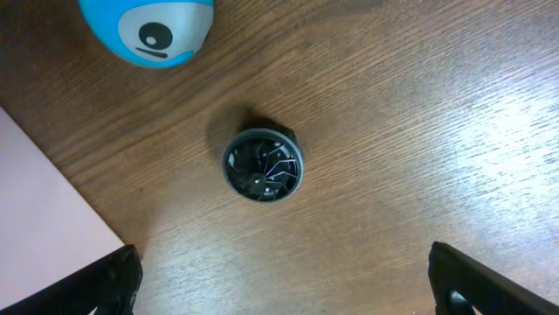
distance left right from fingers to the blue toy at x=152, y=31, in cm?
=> Maybe 5 cm to the left.
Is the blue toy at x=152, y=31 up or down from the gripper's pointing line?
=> You'd move up.
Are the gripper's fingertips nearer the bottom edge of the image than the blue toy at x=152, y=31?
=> Yes.
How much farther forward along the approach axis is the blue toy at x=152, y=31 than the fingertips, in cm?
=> About 6 cm along the axis.
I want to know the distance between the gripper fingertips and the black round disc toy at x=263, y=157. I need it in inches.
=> About 3 in.
